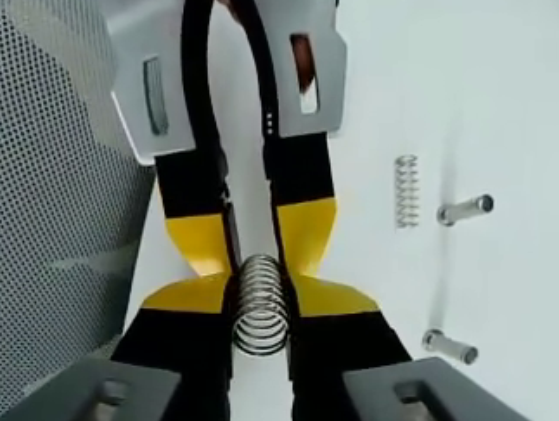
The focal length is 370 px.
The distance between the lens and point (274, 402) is 23.1 cm.
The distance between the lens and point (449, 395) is 5.8 cm.
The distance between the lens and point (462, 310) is 24.8 cm.
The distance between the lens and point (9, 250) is 18.0 cm.
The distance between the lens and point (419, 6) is 29.6 cm.
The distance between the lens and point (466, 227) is 26.0 cm.
